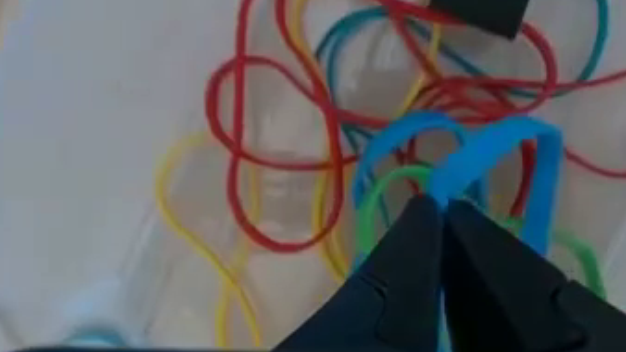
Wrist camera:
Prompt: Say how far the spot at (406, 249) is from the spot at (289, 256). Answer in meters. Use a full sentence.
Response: The direct distance between the spot at (406, 249) and the spot at (289, 256) works out to 0.088 metres.

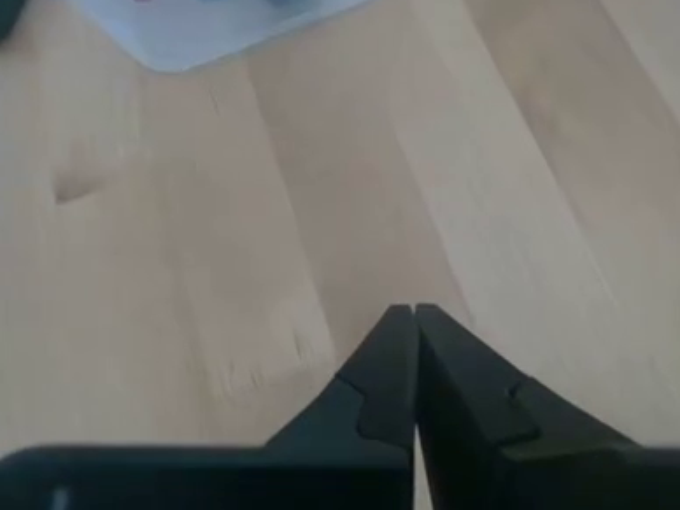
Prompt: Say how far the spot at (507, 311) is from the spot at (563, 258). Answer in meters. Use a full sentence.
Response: The direct distance between the spot at (507, 311) and the spot at (563, 258) works out to 0.026 metres.

